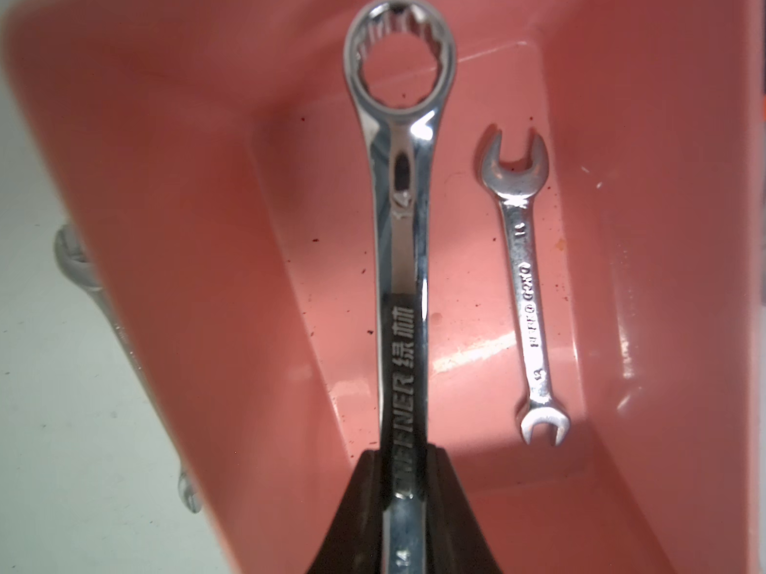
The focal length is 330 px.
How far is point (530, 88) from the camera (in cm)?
13.9
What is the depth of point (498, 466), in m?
0.183
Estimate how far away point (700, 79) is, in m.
0.079
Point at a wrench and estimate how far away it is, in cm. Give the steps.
Location: (515, 186)
Endpoints: (515, 171), (536, 425)
Span in pixels = √((536 − 515)² + (425 − 171)²) = 255 px
Actual span ≈ 12.1 cm
Depth = focal length × actual span ÷ span in pixels = 330 × 12.1 ÷ 255 = 15.7 cm
